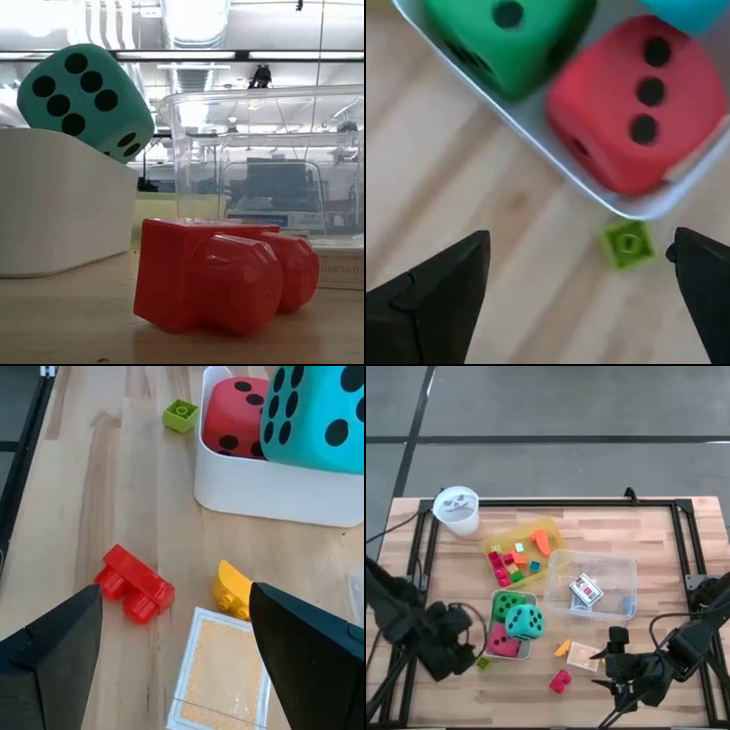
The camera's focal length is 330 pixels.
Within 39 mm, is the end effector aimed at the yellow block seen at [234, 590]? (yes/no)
no
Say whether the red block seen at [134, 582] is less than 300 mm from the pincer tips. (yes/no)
yes
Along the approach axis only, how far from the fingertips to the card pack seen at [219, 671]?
99 mm
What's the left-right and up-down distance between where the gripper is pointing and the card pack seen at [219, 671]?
right by 39 mm, then down by 115 mm
